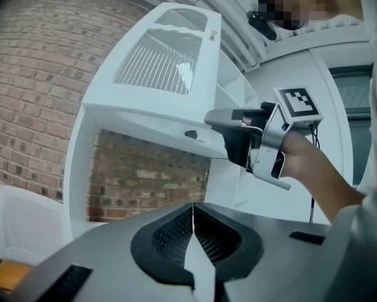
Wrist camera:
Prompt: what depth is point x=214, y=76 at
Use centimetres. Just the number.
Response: 21.9

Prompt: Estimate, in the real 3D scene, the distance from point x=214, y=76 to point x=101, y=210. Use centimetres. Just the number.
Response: 72.3

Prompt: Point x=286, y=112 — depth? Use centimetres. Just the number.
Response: 10.8

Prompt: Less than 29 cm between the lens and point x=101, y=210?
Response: no

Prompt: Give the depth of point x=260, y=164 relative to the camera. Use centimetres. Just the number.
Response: 13.3

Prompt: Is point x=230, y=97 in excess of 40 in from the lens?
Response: no

